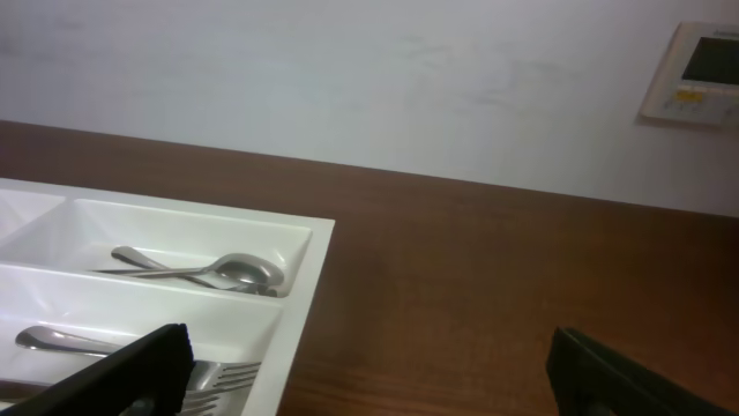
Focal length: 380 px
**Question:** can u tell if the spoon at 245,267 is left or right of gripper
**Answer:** Left.

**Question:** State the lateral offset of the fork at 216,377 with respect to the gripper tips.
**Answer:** Left 107 millimeters.

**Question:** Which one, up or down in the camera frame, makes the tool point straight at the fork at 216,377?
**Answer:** Down.

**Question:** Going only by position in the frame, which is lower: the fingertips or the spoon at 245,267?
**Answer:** The fingertips.

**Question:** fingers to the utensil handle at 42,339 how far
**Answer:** 313 millimeters.

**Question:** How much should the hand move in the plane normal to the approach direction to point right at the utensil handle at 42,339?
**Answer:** Left 245 millimeters / down 136 millimeters.

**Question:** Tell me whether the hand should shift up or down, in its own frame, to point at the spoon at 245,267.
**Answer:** Down.

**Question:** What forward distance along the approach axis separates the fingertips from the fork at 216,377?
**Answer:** 118 millimeters.

